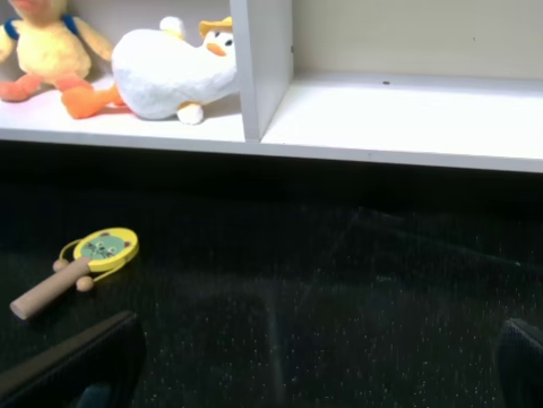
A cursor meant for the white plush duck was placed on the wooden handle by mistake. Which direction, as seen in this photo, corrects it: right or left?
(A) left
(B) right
B
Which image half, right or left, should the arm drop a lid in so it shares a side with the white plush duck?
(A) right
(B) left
B
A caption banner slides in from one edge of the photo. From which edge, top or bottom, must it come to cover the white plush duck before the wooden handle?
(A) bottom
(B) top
B
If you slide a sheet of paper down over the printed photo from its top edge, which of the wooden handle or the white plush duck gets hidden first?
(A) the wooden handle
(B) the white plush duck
B
